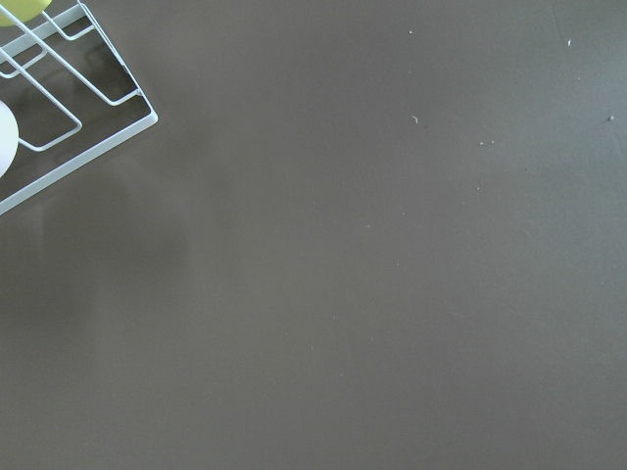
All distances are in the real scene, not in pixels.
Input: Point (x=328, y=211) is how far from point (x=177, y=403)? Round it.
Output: about 19 cm
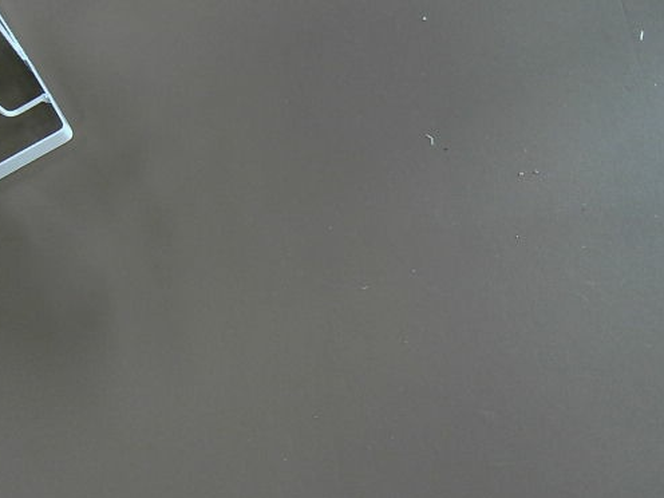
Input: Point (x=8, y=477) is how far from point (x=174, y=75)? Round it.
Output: about 26 cm
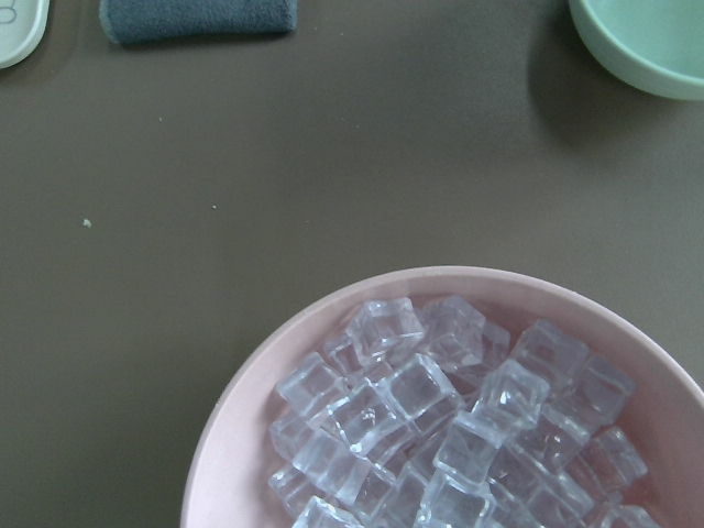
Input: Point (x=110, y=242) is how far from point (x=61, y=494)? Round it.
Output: about 15 cm
